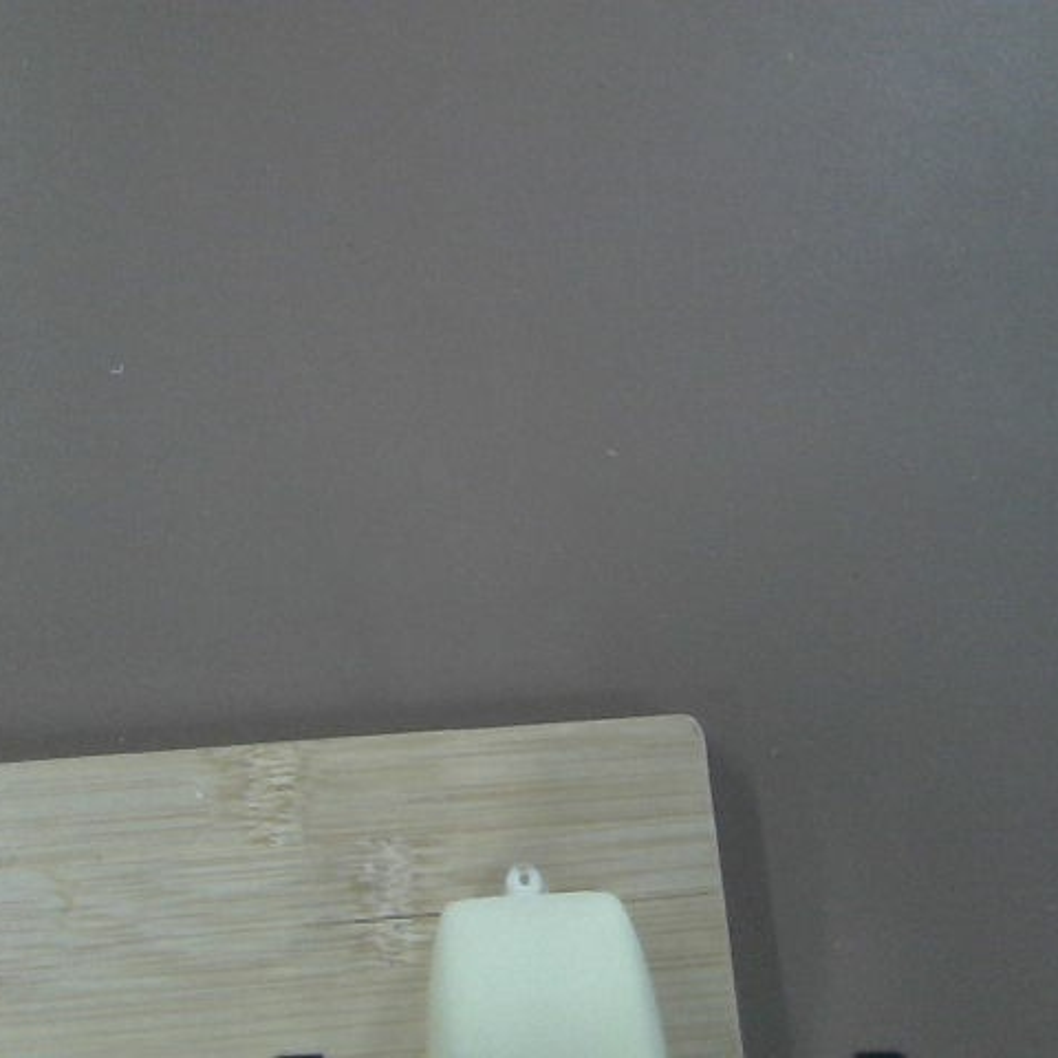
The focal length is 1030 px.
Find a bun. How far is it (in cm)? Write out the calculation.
Position in the image: (541, 975)
Edges: (433, 962), (644, 962)
Apparent size = 644 - 433 = 211 px
True size ≈ 3.2 cm
Depth = focal length * true size / apparent size = 1030 * 3.2 / 211 = 15.6 cm
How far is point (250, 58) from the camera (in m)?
0.259
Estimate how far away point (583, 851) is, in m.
0.198
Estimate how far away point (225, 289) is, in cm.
24.3
